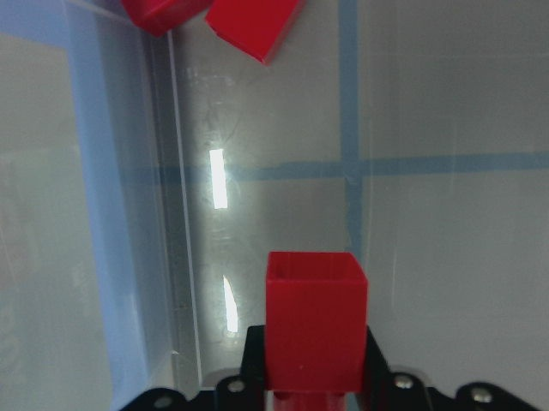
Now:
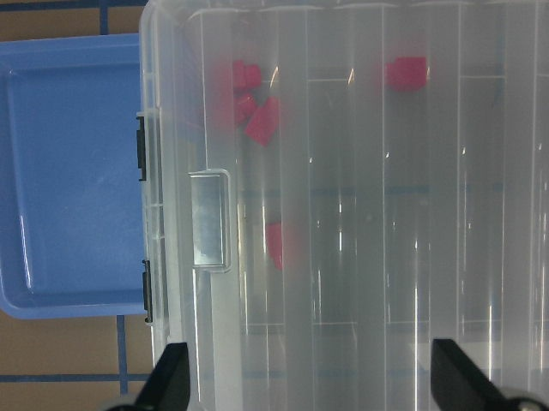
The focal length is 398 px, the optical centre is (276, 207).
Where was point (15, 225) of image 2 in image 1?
out of view
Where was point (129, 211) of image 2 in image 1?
out of view
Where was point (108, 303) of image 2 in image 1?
out of view
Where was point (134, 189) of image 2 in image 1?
out of view
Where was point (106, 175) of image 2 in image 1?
out of view
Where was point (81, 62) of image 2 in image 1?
out of view
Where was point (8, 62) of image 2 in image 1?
out of view
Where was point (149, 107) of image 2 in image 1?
out of view
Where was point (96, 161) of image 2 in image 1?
out of view
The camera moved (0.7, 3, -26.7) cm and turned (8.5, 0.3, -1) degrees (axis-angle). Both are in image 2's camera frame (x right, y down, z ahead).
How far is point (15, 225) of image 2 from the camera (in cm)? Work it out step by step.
In image 1: out of view, so can't triangulate
Estimated depth ≈ 49.4 cm
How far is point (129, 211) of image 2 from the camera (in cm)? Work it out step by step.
In image 1: out of view, so can't triangulate
Estimated depth ≈ 49.8 cm
